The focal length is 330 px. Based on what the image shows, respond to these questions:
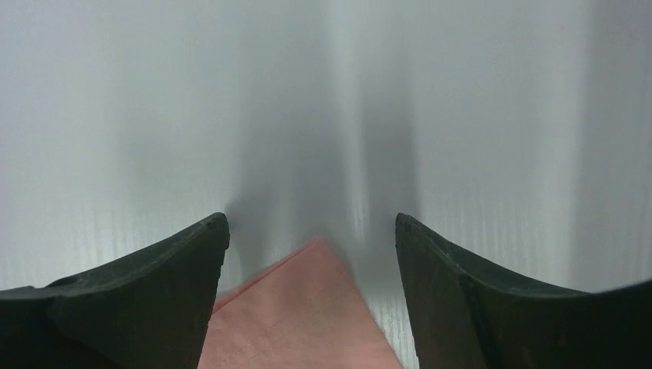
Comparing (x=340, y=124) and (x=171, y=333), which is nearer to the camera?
(x=171, y=333)

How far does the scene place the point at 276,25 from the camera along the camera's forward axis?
146mm

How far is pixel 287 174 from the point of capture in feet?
0.493

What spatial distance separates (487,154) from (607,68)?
0.066 metres

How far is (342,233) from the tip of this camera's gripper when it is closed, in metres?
0.016

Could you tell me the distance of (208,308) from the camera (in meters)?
0.124

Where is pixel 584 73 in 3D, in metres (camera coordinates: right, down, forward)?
(0.119, -0.050, 0.148)

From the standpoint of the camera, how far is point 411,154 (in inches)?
5.89

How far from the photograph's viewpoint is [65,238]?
0.498 feet

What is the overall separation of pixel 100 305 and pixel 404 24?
149 millimetres

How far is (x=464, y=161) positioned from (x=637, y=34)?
0.312 feet

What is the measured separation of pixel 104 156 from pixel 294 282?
10.4 centimetres

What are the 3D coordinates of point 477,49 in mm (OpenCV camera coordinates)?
(69, -60, 147)

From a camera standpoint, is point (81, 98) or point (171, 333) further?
point (81, 98)

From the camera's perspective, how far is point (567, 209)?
151mm

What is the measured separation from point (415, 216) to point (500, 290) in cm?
9.0

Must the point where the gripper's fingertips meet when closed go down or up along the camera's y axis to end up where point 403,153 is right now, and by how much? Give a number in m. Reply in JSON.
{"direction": "up", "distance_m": 0.031}

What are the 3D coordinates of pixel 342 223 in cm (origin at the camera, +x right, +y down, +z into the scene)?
(0.9, 1.9, 15.2)

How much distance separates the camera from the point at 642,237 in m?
0.152

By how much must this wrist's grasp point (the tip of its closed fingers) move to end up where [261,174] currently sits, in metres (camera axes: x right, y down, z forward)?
(-0.022, -0.022, 0.001)

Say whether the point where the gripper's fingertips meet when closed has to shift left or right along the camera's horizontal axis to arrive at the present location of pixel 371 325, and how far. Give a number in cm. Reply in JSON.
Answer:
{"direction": "right", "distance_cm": 2.9}

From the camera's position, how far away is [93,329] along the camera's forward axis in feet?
0.208

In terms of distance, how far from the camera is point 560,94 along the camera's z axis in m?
0.148

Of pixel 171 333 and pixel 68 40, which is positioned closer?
pixel 171 333

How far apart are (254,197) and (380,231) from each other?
60 millimetres
